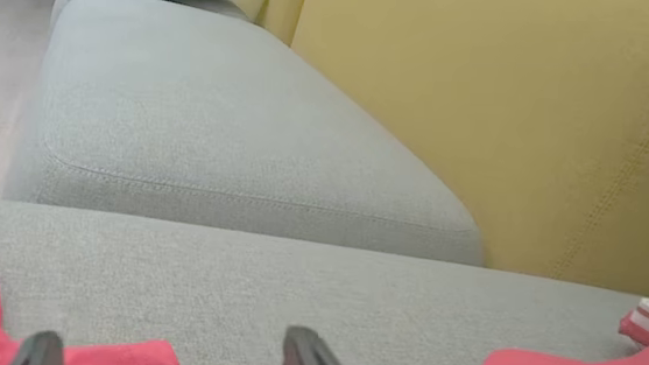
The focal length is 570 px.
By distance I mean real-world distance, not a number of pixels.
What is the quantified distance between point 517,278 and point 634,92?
0.906ft

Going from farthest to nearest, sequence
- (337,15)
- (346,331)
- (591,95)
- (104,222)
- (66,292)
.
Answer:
(337,15)
(591,95)
(104,222)
(346,331)
(66,292)

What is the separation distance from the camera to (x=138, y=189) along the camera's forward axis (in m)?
0.560

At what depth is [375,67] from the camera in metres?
1.200

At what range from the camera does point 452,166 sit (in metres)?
0.912

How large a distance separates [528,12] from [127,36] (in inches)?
22.99

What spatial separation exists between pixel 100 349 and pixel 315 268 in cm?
21.4

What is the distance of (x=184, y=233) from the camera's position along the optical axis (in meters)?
0.411

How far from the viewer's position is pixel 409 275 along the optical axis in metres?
0.459

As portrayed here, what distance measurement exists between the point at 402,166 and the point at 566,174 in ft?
0.592

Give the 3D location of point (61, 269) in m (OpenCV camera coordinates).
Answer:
(-0.148, 0.047, 0.302)

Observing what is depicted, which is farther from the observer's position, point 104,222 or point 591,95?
point 591,95

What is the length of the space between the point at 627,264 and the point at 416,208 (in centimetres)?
24.3

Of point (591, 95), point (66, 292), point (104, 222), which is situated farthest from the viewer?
point (591, 95)

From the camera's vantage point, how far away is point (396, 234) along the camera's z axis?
2.252 feet

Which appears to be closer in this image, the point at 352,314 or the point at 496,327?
the point at 352,314

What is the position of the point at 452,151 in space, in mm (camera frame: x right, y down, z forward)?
(177, -40, 923)

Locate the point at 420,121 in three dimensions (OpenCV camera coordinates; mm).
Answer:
(145, -91, 1019)

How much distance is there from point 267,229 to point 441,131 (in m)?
0.427

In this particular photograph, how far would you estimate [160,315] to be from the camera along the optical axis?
293 mm

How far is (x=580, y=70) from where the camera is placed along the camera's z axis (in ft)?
2.510

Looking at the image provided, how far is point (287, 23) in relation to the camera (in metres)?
1.720

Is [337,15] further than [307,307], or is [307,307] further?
[337,15]
